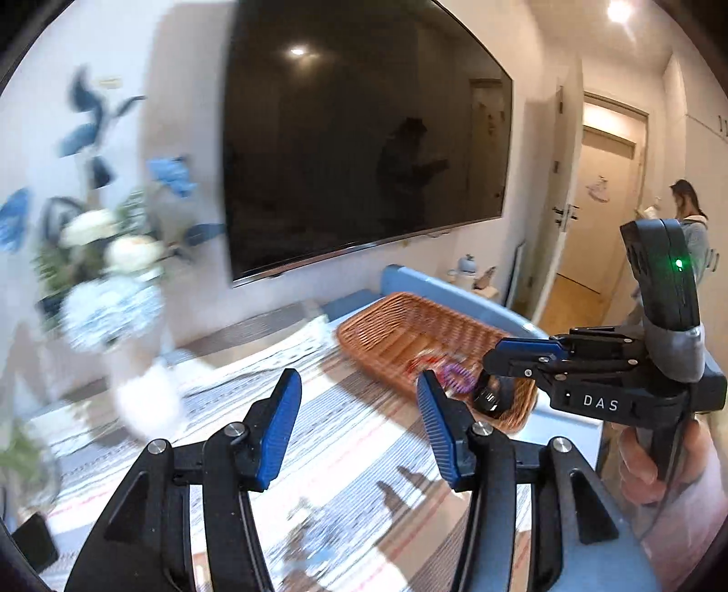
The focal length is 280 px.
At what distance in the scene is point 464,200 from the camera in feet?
2.090

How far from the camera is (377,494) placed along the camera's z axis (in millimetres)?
253

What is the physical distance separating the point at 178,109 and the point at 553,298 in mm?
3126

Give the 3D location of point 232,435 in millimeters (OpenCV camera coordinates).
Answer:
(-39, 40, 71)

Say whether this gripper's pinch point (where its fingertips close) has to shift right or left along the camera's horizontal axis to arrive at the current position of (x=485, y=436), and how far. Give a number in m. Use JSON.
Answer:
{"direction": "right", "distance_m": 0.037}

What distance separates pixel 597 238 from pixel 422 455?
3.667 m

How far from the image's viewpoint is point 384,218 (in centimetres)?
44.7

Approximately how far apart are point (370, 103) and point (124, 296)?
383 millimetres

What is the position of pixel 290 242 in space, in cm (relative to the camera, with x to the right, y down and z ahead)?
(-8.9, -7.7, 33.7)

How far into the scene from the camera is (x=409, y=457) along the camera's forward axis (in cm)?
29.6

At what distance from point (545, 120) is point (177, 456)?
2.363 meters

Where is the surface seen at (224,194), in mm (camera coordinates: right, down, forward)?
(-143, -115, 252)

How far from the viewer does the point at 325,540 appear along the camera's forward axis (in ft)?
0.658

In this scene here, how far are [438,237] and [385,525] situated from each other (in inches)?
30.11

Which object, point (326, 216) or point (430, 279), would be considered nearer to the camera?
point (326, 216)

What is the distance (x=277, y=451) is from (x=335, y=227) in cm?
33.8

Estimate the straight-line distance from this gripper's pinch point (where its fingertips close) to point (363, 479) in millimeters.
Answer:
211

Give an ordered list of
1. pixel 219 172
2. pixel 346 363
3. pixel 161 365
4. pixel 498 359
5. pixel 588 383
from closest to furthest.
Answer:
pixel 588 383 < pixel 498 359 < pixel 219 172 < pixel 161 365 < pixel 346 363

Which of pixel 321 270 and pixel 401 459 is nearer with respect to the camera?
pixel 401 459

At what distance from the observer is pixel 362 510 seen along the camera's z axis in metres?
0.235

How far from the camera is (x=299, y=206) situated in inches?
12.76

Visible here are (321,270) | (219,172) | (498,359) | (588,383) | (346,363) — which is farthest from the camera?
(321,270)

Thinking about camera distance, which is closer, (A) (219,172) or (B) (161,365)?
(A) (219,172)

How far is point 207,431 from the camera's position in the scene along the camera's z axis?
29.5cm

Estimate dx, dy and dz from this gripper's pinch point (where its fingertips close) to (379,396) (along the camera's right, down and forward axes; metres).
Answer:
(0.025, 0.095, 0.250)

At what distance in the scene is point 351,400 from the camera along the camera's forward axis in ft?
1.216

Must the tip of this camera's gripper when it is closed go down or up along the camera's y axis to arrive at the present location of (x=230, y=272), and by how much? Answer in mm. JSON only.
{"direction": "up", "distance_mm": 71}
